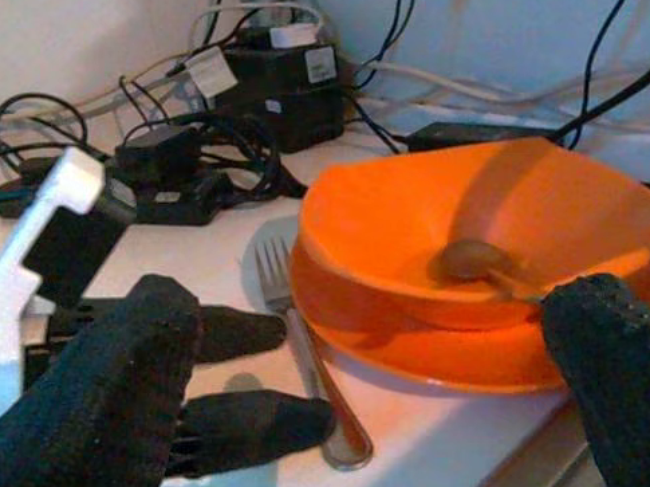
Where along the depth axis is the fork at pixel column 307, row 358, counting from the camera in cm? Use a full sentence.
The picture puts the fork at pixel column 307, row 358 at a depth of 28.7 centimetres.
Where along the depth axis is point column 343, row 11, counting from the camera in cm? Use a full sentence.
The z-distance from the camera to point column 343, row 11 is 63.9 centimetres.
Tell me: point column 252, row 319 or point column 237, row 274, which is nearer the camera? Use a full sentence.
Of point column 252, row 319 and point column 237, row 274, the shallower in depth is point column 252, row 319.
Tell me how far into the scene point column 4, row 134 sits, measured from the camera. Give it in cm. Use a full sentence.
The z-distance from the camera to point column 4, row 134 is 63.4 centimetres.
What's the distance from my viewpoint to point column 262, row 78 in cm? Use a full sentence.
Looking through the camera, point column 262, row 78 is about 60.4 centimetres away.
